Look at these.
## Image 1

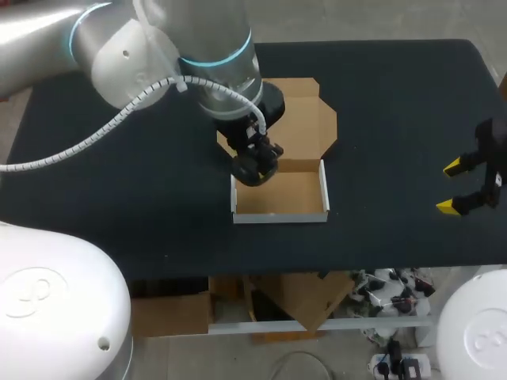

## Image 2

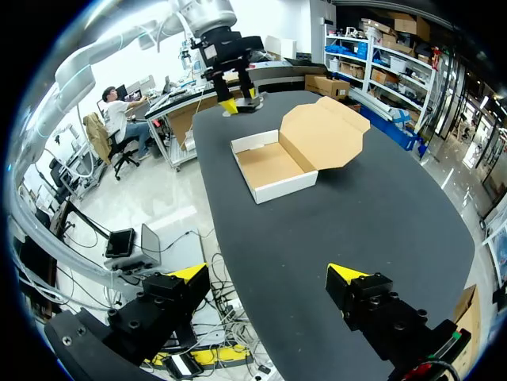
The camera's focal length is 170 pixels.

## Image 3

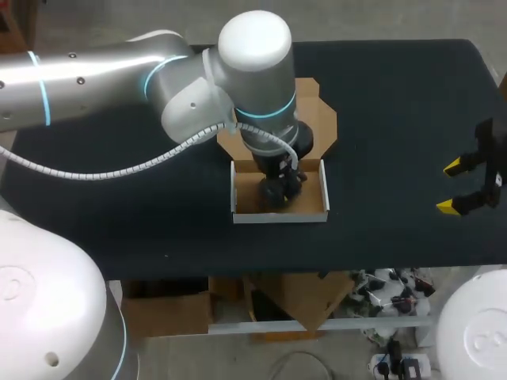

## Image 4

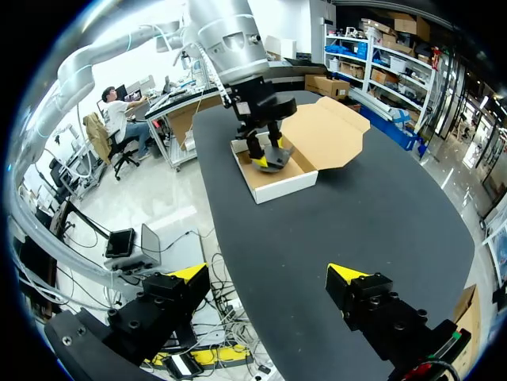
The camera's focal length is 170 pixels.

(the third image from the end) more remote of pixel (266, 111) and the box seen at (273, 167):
Pixel (266, 111).
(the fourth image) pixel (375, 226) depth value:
29 centimeters.
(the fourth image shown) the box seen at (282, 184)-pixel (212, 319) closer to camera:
The box seen at (282, 184).
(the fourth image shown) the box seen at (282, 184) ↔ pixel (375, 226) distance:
22 centimeters.
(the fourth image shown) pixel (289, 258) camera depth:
28 centimeters.
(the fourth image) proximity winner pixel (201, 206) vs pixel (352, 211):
Pixel (352, 211).
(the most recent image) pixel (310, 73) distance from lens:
175 centimeters.
